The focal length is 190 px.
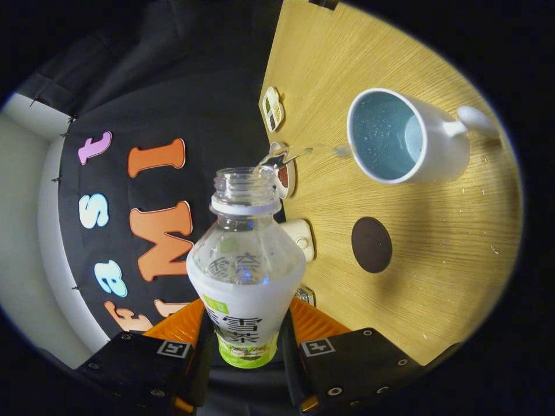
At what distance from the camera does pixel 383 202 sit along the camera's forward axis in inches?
10.30

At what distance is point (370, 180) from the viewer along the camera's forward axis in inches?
11.14

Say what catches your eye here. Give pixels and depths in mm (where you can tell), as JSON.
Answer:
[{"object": "worktop", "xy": [440, 277]}, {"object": "white ceramic cup", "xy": [408, 138]}, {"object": "dark brown round coaster", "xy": [371, 245], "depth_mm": 294}]

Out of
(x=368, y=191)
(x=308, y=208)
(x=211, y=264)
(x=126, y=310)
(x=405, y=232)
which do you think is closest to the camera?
(x=211, y=264)

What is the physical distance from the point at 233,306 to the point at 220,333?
0.052m

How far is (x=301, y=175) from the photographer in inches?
20.59

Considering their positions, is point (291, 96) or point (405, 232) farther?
point (291, 96)

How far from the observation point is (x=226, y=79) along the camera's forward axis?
0.813 m

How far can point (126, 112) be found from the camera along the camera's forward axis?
0.719 metres

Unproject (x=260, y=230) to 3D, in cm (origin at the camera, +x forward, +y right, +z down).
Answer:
(8.6, -0.8, 1.2)

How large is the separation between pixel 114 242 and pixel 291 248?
98.9cm

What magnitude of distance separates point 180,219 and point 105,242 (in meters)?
0.480

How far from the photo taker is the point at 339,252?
0.396 m

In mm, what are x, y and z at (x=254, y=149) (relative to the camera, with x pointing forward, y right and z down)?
(801, -94, -298)

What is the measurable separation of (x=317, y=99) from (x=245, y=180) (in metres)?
0.393

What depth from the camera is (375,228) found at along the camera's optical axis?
28.4cm

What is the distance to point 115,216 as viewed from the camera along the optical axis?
0.676 m

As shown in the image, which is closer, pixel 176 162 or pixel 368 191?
pixel 368 191
